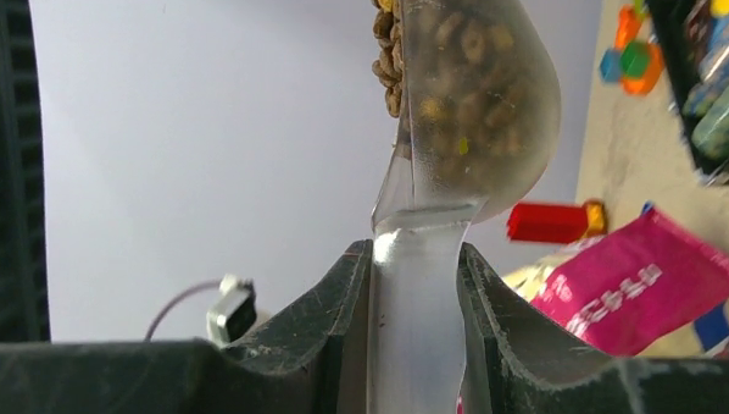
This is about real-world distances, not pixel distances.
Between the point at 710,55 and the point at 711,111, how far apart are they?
4.6 cm

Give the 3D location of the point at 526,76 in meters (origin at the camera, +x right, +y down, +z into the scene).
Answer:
(0.037, -0.030, 0.117)

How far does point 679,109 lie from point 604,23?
1.293 feet

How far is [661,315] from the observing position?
0.398 metres

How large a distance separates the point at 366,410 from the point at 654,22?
1.758 feet

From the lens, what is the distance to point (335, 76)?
879mm

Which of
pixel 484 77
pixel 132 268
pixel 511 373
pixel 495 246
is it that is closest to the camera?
pixel 511 373

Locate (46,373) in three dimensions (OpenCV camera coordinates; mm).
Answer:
(-20, 10, 35)

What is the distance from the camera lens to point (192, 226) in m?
0.976

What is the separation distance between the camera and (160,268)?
100.3 centimetres

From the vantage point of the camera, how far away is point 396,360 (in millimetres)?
118

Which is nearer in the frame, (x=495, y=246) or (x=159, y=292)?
(x=495, y=246)

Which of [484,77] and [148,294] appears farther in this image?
[148,294]

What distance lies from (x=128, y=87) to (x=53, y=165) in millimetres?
200

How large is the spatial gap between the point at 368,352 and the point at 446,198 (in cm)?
3.8

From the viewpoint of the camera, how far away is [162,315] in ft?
3.369

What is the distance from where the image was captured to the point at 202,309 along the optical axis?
102.1cm

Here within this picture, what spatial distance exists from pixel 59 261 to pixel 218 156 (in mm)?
366

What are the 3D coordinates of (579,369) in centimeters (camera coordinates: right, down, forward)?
(2.7, 2.0, 6.5)

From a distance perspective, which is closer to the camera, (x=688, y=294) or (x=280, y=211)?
(x=688, y=294)

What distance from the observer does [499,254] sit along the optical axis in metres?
0.941

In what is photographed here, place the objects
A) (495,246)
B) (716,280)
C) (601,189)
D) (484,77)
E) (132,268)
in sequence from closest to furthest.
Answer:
1. (484,77)
2. (716,280)
3. (601,189)
4. (495,246)
5. (132,268)

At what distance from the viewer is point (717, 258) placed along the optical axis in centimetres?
40.9
